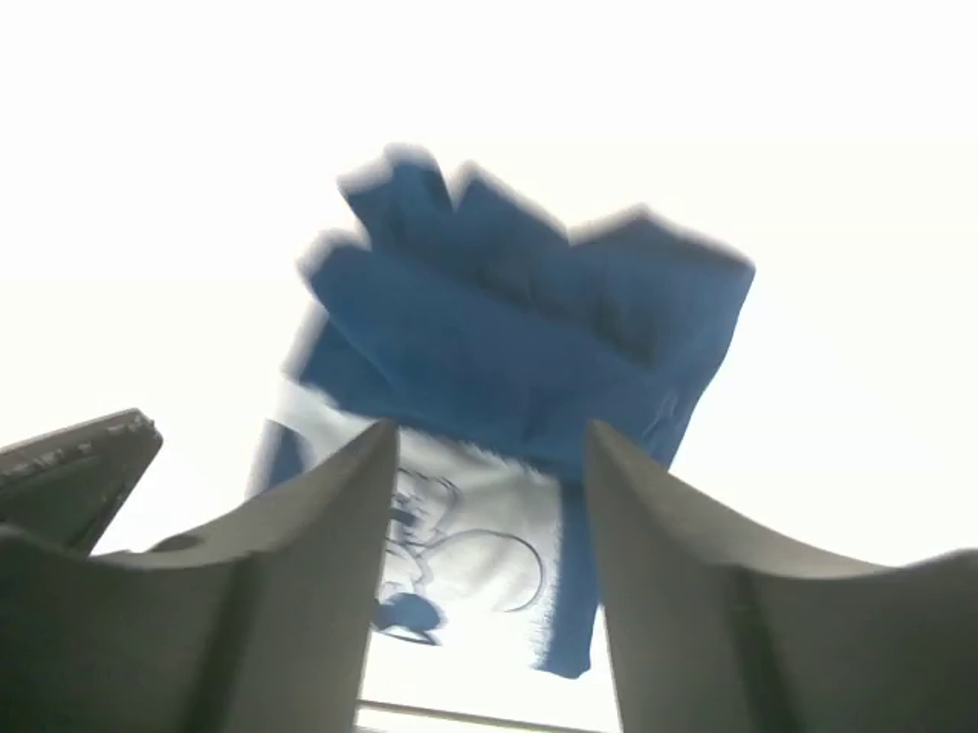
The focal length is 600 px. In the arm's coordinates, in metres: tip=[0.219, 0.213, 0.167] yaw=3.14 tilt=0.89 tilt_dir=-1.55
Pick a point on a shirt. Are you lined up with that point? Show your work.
Shirt: pixel (518, 338)
Going straight down, the gripper lands at: (505, 401)
Error right in the picture ~ 0.005 m
Error up in the picture ~ 0.026 m
Picture right, in the arm's axes = (cos(yaw), sin(yaw)) = (cos(3.14), sin(3.14)) = (-1.000, 0.002)
Picture up, in the arm's axes = (-sin(yaw), cos(yaw)) = (-0.002, -1.000)
Move = error right * picture right + error up * picture up = 0.005 * (-1.000, 0.002) + 0.026 * (-0.002, -1.000) = (-0.005, -0.026) m
Goal = tip + move = (0.219, 0.213) + (-0.005, -0.026) = (0.214, 0.187) m
Length of the move = sqrt((-0.005)**2 + (-0.026)**2) = 0.026 m
Lined up (within 0.02 m)? 0.026 >= 0.02, so no
